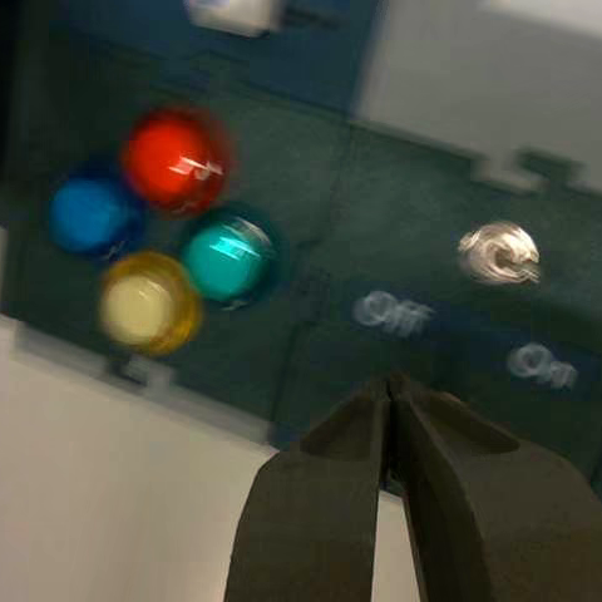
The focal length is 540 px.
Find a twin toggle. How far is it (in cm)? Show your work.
Position in the image: (499, 250)
Edges: (460, 256), (537, 250)
Apparent span = sqrt((537 - 460)^2 + (256 - 250)^2) = 77 px
Real span ≈ 2.1 cm
Distance = focal length * real span / apparent span = 540 * 2.1 / 77 = 14.7 cm
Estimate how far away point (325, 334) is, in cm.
16.5
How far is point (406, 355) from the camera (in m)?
0.161
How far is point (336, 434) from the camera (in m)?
0.096
